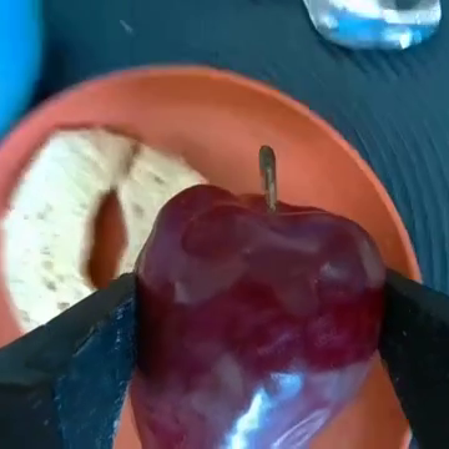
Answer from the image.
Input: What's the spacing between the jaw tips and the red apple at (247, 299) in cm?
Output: 3.0 centimetres.
